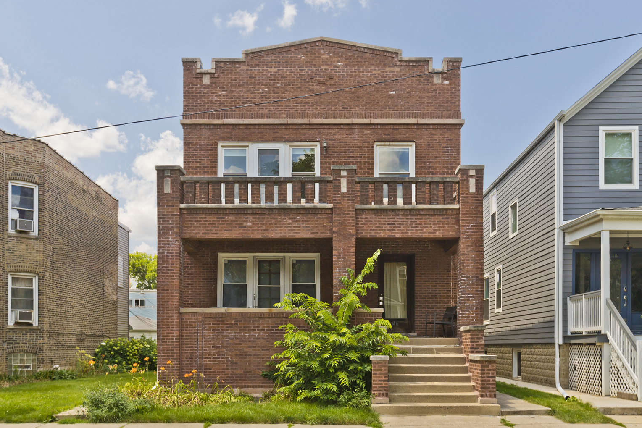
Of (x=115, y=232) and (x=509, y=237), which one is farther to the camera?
(x=115, y=232)

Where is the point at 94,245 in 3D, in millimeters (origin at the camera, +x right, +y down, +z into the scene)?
(-8953, 1243, 22547)

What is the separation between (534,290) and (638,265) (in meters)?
2.59

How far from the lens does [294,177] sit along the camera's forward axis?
12.6m

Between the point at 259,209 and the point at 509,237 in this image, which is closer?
the point at 259,209

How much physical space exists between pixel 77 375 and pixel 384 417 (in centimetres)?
1350

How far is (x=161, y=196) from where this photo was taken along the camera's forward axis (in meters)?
12.4

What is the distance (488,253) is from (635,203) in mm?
7381

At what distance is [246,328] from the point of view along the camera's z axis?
1218 centimetres

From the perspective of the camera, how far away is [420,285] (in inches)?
563

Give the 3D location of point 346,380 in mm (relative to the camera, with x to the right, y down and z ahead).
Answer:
(461, 2979, 10222)

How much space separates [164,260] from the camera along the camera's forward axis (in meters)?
12.2

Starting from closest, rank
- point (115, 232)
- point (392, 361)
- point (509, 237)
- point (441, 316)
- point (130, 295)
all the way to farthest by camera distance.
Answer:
point (392, 361) → point (441, 316) → point (509, 237) → point (115, 232) → point (130, 295)

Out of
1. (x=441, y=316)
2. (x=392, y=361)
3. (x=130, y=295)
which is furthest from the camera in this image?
(x=130, y=295)

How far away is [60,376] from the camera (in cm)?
1831

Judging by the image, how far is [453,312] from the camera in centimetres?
1305

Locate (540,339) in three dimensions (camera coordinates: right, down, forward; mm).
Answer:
(5662, 3246, 14827)

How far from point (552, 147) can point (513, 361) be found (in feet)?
22.7

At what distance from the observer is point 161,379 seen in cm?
1186

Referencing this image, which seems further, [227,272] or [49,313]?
[49,313]

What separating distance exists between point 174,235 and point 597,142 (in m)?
10.3

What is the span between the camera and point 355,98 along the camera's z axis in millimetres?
14889

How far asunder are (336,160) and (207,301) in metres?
4.82
